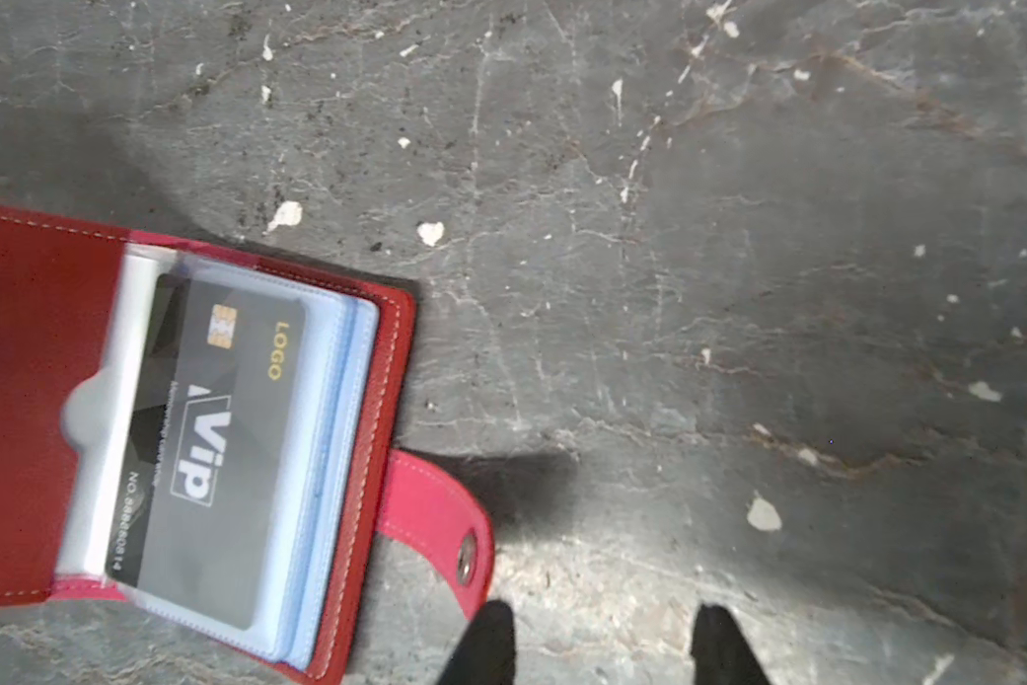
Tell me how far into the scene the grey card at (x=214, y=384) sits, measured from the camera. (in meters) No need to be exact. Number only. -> 0.19
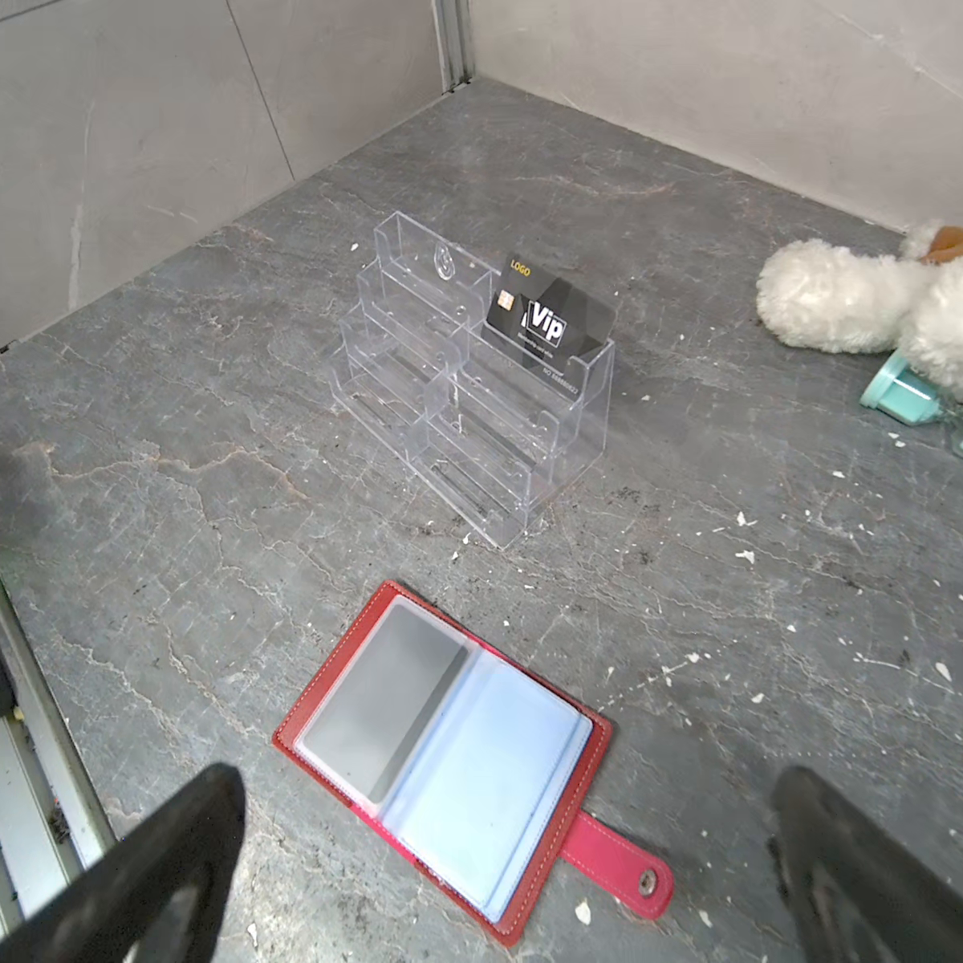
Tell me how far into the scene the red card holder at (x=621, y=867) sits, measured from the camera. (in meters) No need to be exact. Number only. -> 0.25
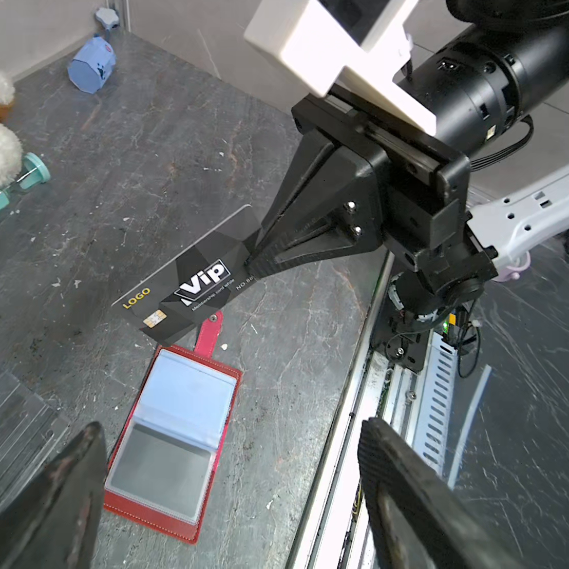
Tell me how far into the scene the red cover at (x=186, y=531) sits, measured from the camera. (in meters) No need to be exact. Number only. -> 0.33
